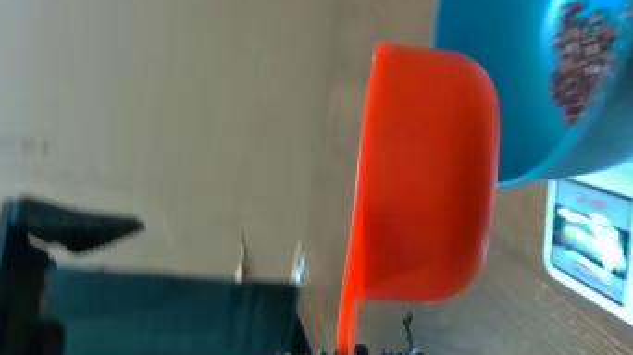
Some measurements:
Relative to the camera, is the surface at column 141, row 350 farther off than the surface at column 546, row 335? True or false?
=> True
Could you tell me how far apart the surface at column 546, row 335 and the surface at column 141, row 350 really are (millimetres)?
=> 878
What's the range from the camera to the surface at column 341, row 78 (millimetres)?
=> 954
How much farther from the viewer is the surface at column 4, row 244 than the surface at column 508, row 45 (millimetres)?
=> 72
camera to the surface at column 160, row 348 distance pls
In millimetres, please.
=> 1102
